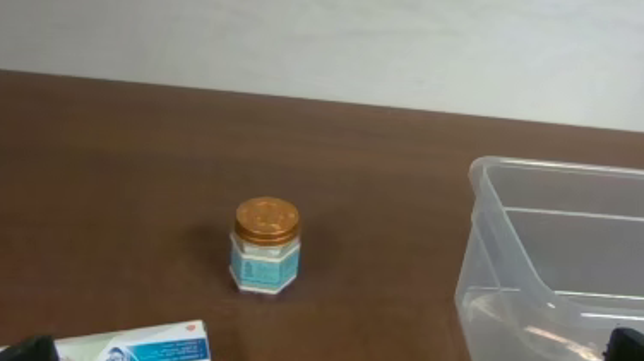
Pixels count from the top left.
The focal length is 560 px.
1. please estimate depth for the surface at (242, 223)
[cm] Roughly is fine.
34 centimeters.
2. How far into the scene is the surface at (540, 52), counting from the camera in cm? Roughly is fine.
61 centimeters.
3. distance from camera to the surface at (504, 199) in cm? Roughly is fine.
34 centimeters.
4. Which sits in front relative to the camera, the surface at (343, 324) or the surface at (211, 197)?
The surface at (343, 324).
